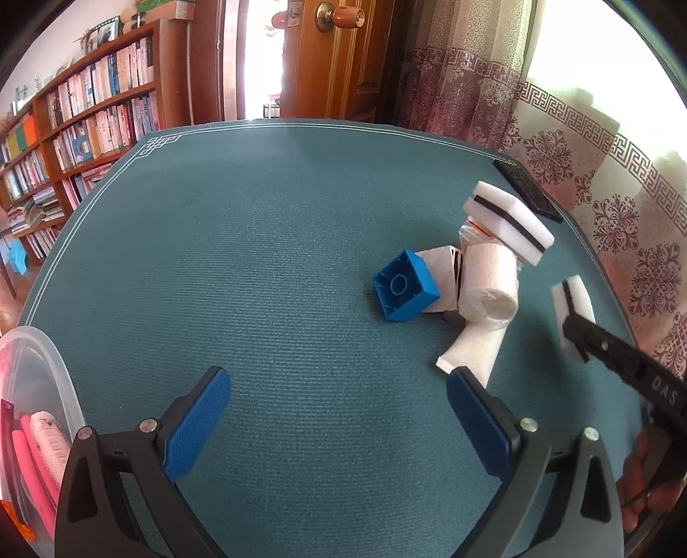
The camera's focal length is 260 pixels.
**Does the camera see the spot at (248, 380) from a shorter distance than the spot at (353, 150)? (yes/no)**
Yes.

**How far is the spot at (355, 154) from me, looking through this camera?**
Around 0.309 m.

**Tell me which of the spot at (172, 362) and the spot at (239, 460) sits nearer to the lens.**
The spot at (239, 460).

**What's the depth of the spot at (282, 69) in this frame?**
Around 0.339 m.

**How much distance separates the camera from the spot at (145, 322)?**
Around 0.143 m.

